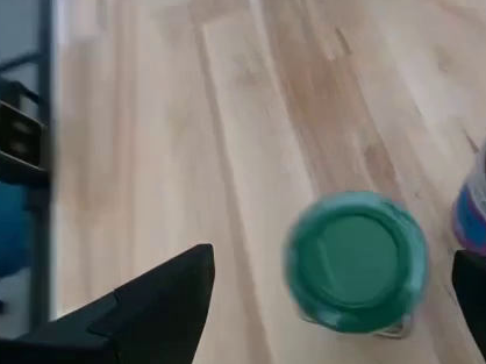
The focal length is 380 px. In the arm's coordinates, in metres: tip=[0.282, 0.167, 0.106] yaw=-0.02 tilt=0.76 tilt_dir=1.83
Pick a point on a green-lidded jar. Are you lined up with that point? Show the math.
Green-lidded jar: at (357, 254)
Spot straight below the gripper: (340, 267)
Error right in the picture ~ 0.006 m
Error up in the picture ~ 0.004 m
Picture right, in the arm's axes = (cos(yaw), sin(yaw)) = (cos(-0.02), sin(-0.02)) = (1.000, -0.020)
Picture up, in the arm's axes = (-sin(yaw), cos(yaw)) = (0.020, 1.000)
Move = error right * picture right + error up * picture up = 0.006 * (1.000, -0.020) + 0.004 * (0.020, 1.000) = (0.006, 0.004) m
Target = tip + move = (0.282, 0.167) + (0.006, 0.004) = (0.288, 0.171) m
Length of the move = sqrt(0.006**2 + 0.004**2) = 0.007 m
Lined up (within 0.02 m)? 0.007 < 0.02, so yes
